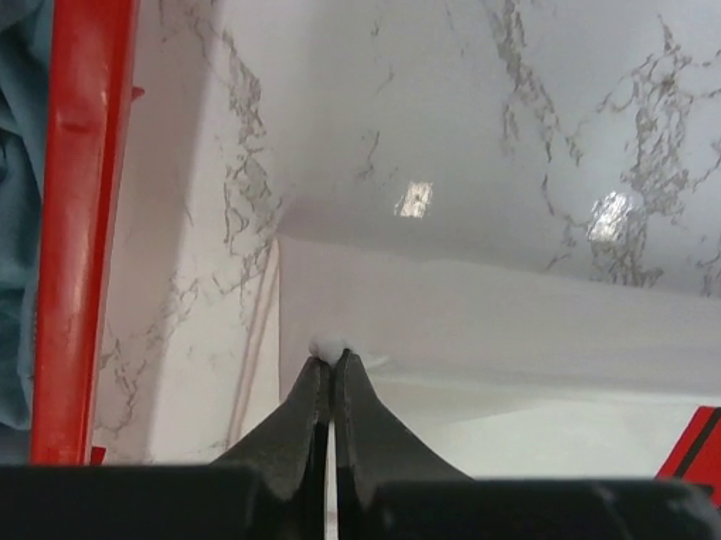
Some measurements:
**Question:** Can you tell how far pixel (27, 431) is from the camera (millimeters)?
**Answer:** 177 mm.

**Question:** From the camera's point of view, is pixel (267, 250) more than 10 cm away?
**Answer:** yes

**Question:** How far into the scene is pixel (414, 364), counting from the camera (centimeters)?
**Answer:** Pixel (414, 364) sits about 21 cm away.

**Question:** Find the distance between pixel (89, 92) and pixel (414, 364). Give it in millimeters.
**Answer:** The distance is about 147 mm.

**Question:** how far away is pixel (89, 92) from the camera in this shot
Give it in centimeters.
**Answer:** It's 11 cm away.

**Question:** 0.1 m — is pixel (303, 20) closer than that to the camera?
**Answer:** no

